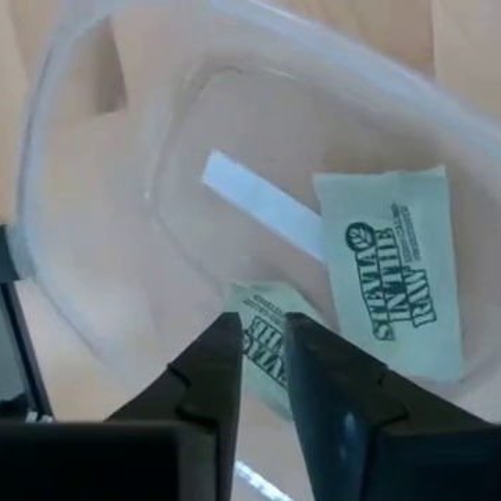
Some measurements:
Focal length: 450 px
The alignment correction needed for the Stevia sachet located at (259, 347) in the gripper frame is 0.004 m to the right and 0.025 m down.
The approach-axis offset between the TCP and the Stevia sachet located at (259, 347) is 0.031 m.
